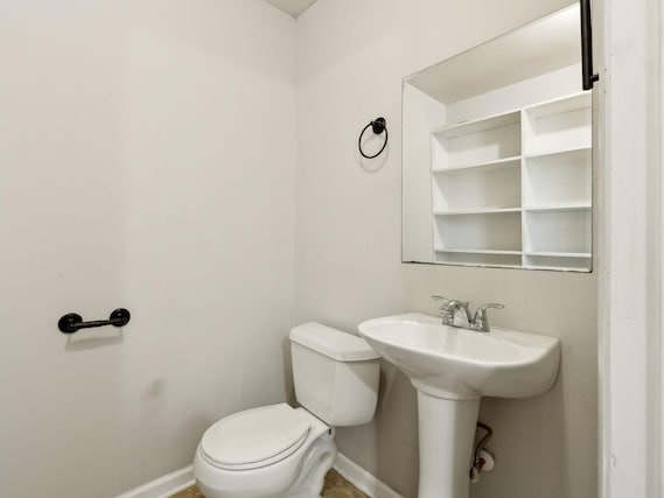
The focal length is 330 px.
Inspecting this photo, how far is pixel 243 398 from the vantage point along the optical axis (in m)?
1.64

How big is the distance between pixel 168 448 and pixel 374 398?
94 centimetres

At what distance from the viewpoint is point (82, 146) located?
120cm

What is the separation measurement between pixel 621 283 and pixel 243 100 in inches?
67.4

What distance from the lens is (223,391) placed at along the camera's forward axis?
157cm

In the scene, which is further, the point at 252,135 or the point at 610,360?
the point at 252,135

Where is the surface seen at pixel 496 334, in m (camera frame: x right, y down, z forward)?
(0.50, 0.26, 1.02)

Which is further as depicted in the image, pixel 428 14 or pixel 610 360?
pixel 428 14

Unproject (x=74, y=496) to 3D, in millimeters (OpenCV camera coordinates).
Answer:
(-973, 931, 1180)

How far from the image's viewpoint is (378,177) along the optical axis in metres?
1.44

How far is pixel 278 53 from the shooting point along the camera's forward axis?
5.90 feet

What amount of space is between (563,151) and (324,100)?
43.6 inches

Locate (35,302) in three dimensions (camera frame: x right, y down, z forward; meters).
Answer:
(-1.06, 0.19, 1.11)

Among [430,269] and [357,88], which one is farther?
[357,88]

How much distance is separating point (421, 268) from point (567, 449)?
675mm

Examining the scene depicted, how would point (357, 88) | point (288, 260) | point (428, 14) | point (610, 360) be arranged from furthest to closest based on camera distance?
point (288, 260) → point (357, 88) → point (428, 14) → point (610, 360)

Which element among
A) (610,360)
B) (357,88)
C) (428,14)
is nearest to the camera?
(610,360)

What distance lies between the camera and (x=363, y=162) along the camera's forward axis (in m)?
1.51

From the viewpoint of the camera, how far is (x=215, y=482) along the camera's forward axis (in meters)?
1.04

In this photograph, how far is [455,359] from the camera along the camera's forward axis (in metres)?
0.79

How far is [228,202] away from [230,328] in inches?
24.7

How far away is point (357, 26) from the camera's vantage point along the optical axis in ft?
5.00

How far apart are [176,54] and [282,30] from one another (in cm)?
68
